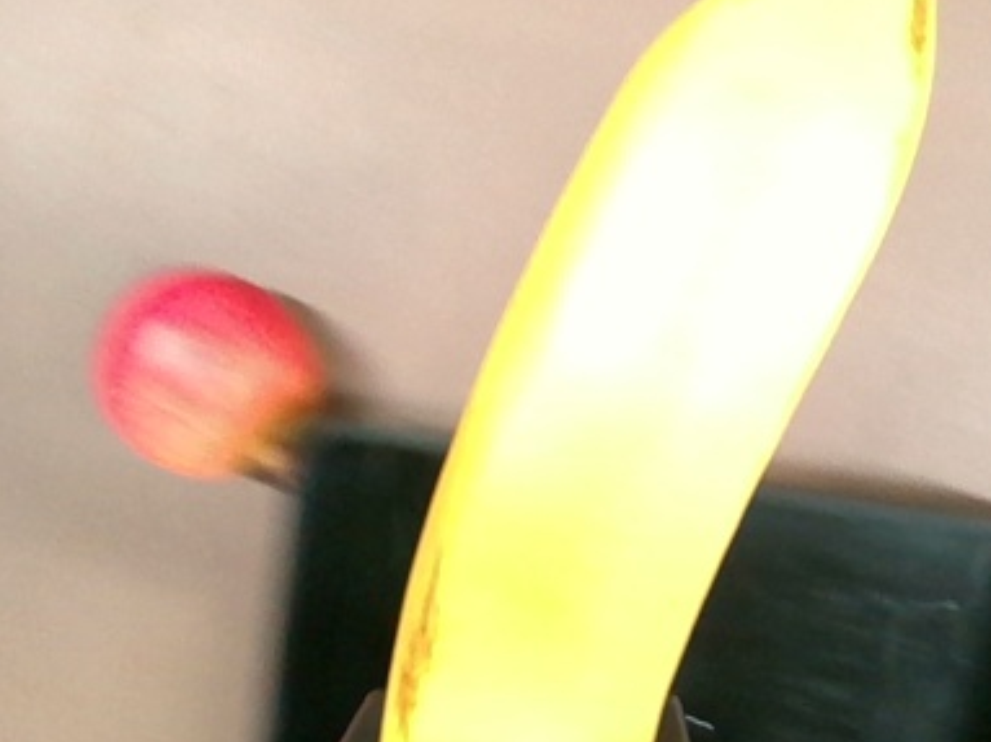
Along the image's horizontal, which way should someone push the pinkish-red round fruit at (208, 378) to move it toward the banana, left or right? Right.
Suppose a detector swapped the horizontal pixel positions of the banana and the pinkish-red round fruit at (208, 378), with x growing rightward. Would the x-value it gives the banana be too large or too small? Too small.
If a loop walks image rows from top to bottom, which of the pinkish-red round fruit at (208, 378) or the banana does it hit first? The banana.
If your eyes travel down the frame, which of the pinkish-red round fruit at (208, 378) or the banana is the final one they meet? The pinkish-red round fruit.
